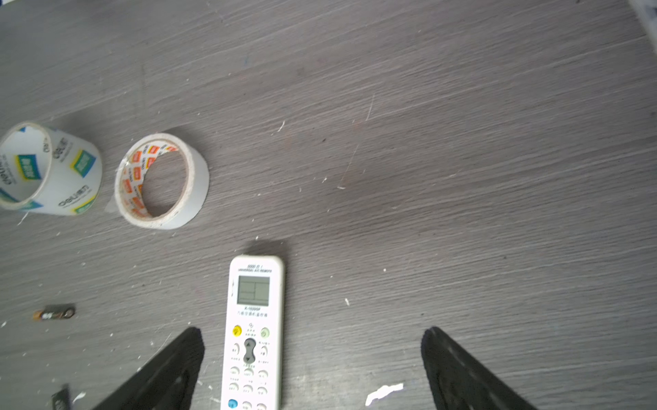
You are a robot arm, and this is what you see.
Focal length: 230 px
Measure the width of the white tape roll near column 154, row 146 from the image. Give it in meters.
0.095 m
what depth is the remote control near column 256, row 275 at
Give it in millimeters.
203 mm
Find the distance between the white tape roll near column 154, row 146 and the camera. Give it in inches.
9.7 in
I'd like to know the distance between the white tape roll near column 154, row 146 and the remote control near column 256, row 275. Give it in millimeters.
175 mm
